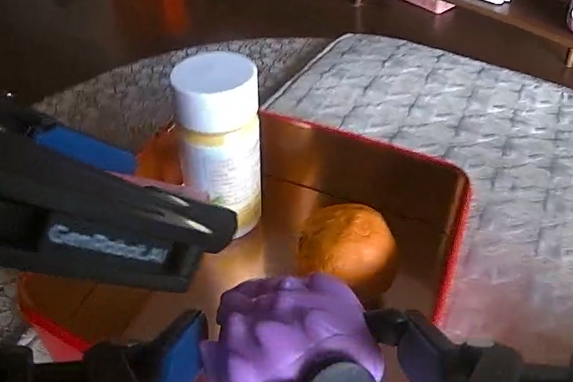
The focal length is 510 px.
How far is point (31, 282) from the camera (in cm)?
21.5
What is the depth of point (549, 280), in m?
0.30
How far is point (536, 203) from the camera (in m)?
0.35
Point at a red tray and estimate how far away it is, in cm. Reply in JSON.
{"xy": [313, 167], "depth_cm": 32.6}
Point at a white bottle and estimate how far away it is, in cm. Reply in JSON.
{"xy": [214, 86], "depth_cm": 23.7}
